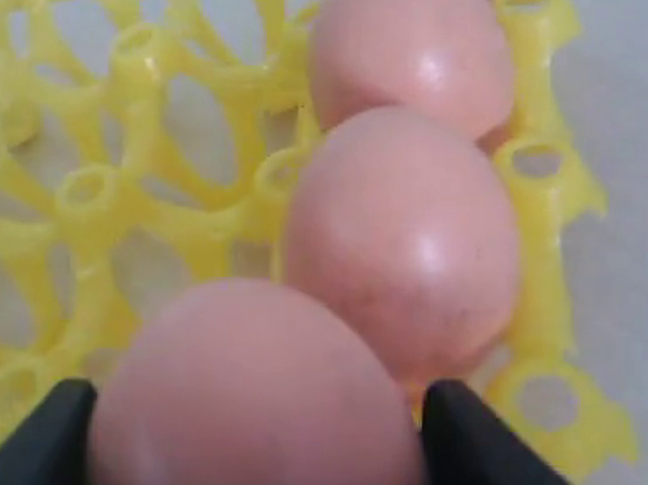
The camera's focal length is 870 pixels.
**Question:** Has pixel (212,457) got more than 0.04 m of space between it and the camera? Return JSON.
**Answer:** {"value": true}

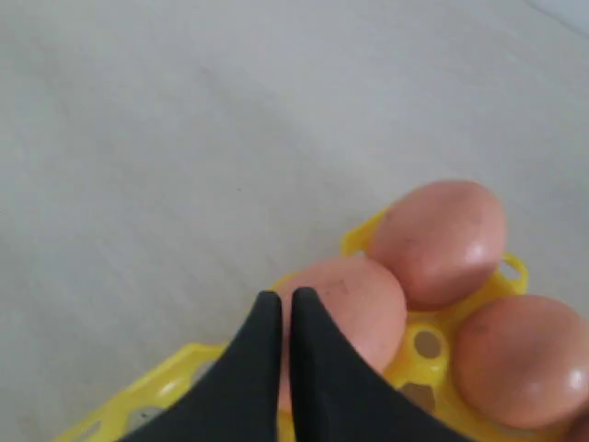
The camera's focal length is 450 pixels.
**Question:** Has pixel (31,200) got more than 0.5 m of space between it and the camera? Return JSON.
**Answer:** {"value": false}

